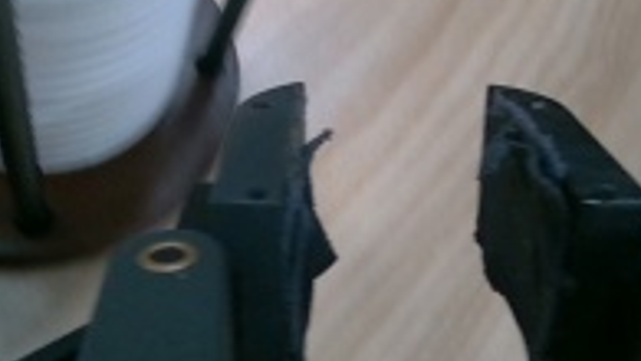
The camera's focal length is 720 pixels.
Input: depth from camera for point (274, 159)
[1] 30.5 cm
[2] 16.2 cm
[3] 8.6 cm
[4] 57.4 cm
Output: 3
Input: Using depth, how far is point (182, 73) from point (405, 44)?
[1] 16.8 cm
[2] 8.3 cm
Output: 2
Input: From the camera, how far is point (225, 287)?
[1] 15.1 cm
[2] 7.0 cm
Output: 2
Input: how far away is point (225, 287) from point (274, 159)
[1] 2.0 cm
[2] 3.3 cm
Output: 1
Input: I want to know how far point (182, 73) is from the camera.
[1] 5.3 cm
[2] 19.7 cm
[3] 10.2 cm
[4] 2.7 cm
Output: 2
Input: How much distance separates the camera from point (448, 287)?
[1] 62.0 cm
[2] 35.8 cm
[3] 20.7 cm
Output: 3
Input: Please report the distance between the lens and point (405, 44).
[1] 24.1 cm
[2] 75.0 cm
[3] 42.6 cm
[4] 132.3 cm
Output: 1
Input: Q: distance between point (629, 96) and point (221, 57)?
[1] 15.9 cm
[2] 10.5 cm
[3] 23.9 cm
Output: 1
